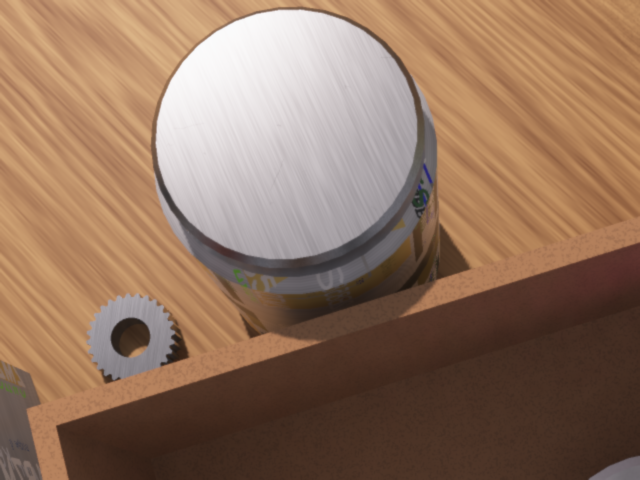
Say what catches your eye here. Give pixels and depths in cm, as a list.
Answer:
- gear (119, 322): 47.0 cm

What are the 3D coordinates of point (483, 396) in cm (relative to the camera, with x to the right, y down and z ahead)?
(6.0, 5.7, 45.9)

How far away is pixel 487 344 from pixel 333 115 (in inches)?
5.26

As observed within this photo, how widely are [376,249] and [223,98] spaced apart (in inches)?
2.35

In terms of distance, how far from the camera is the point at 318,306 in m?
0.372

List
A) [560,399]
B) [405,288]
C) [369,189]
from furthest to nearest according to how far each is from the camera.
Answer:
[560,399] > [405,288] > [369,189]

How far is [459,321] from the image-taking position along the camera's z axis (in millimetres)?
384

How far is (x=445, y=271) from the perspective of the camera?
475mm

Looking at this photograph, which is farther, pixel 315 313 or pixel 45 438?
pixel 315 313

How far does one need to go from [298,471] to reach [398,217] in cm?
15.0

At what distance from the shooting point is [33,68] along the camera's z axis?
51.3cm

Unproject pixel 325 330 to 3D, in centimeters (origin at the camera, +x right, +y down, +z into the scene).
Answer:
(0.2, 2.5, 35.2)

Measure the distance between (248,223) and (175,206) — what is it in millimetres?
21

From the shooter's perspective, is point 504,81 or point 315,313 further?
point 504,81

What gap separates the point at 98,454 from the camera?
39.0 cm

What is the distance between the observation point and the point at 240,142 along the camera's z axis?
0.345 metres

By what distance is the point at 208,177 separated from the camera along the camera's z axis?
34.3cm

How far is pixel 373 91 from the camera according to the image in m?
0.345
